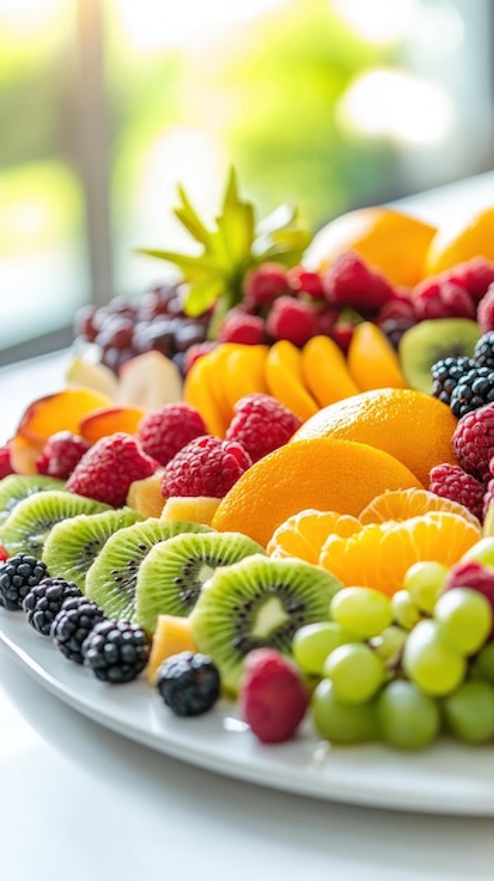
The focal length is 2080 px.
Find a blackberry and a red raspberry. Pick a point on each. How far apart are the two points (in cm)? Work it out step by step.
Blackberry: at (117, 650), depth ≈ 63.9 cm
Red raspberry: at (272, 695), depth ≈ 59.2 cm
Difference across the image ≈ 4.8 cm
Depth difference = 63.9 − 59.2 = 4.7 cm
Distance = √(difference across the image² + depth difference²) = √(4.8² + 4.7²) = 6.7 cm
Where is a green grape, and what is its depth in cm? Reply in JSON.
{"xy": [432, 660], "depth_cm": 58.4}
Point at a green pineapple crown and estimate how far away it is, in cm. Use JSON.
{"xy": [231, 249], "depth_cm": 94.7}
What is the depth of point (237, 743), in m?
0.603
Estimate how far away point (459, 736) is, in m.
0.597
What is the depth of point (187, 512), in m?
0.720
